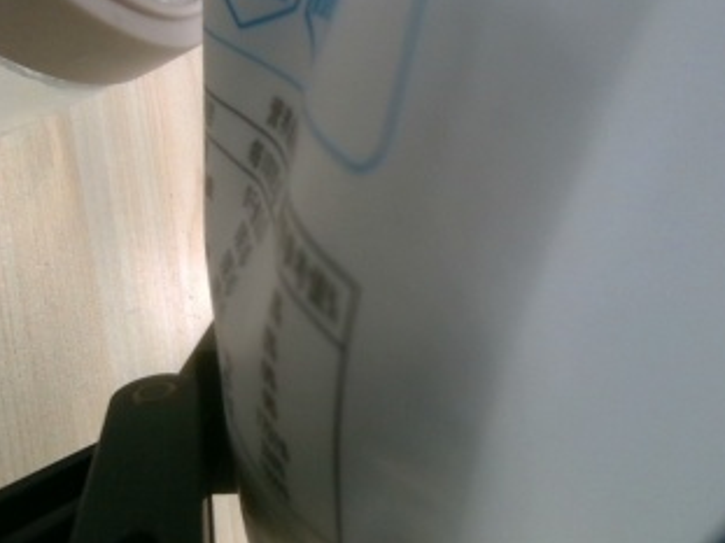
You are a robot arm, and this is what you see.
How far from the camera would you say the spot at pixel [17, 171] is, in cm? Round it. Don't use digits.
fourteen centimetres
If I'm looking through this camera, how far away is the spot at pixel [66, 264], in cm? Round it. Don't use digits.
fifteen centimetres
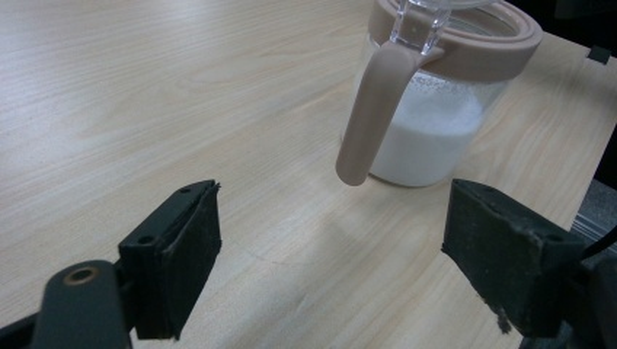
How far from the camera would you say the spot at pixel [411, 163] is, in cm? Round it. Don't use digits.
eighteen centimetres
If I'm looking through this camera, how far away is the tan clasp at [368, 115], in cm? Round it. Don't use digits.
thirteen centimetres
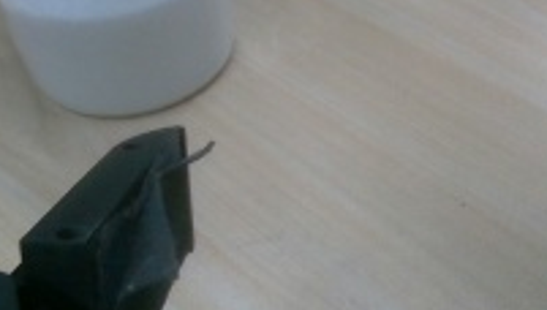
How far from the camera would you say the spot at pixel [338, 118] is, in cm? Round it. Don't use digits.
twenty-one centimetres
If I'm looking through this camera, how far away is the spot at pixel [317, 284], in cm? Round it. Don't use digits.
seventeen centimetres
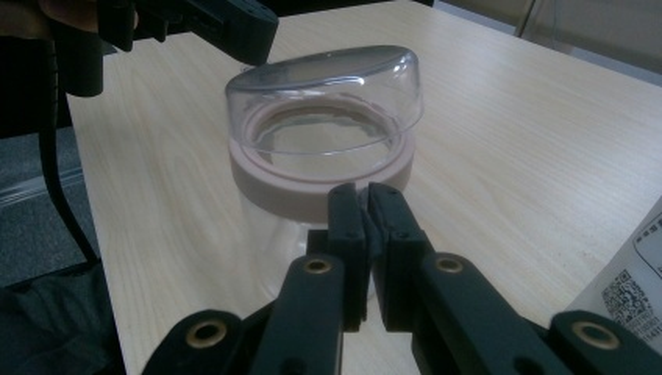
How far from the camera would you say the spot at pixel [60, 236] is, in cm? Round it. Don't use digits.
ninety-eight centimetres
If I'm looking through this camera, how far away is the spot at pixel [444, 69], in cm? Round it. Don't use digits.
forty-two centimetres
